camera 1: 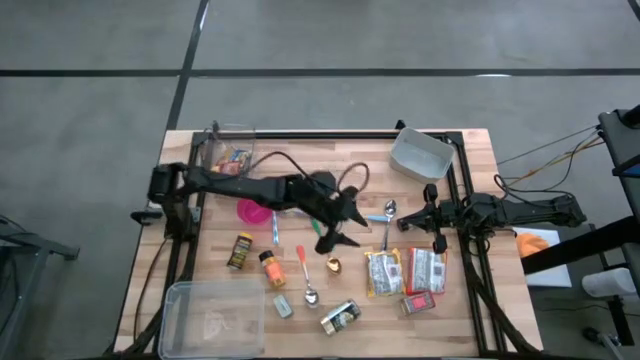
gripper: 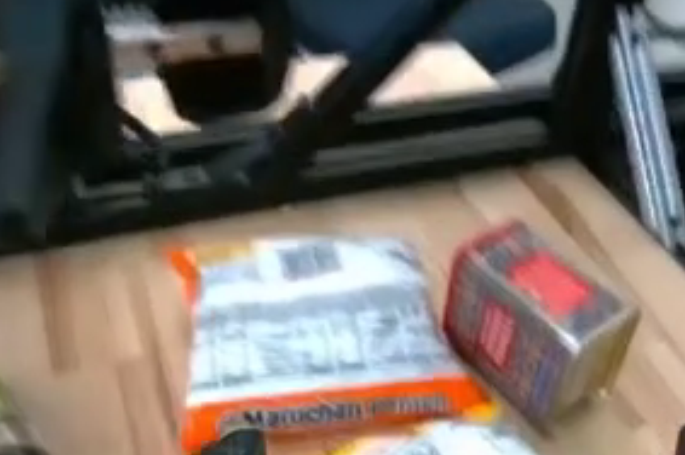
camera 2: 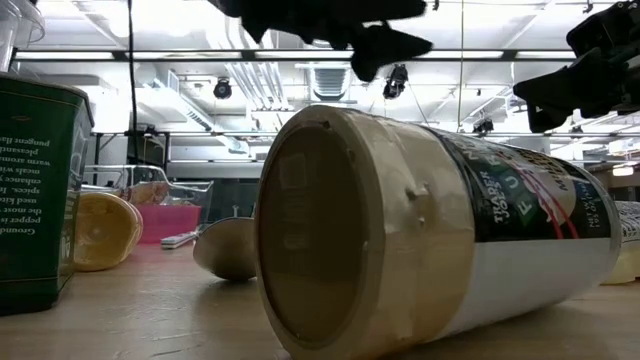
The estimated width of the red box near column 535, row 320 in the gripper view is 9 centimeters.
